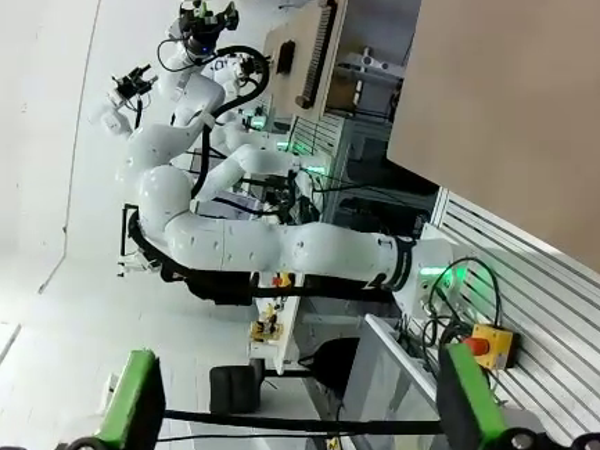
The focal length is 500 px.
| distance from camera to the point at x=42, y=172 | 504.5 cm |
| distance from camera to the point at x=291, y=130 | 295.1 cm |
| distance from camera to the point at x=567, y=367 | 74.3 cm |
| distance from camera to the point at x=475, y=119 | 89.9 cm |
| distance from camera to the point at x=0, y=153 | 485.6 cm |
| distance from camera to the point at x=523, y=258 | 91.0 cm |
